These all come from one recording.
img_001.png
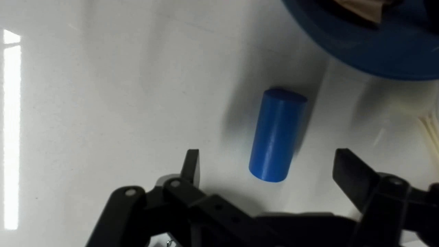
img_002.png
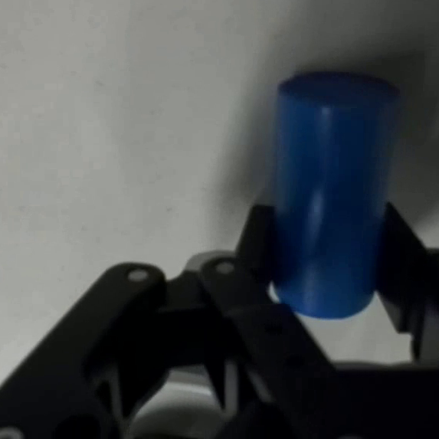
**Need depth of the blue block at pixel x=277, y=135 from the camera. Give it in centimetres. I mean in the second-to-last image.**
approx. 16.1 cm

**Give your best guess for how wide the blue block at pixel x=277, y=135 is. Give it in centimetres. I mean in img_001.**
approx. 2.9 cm

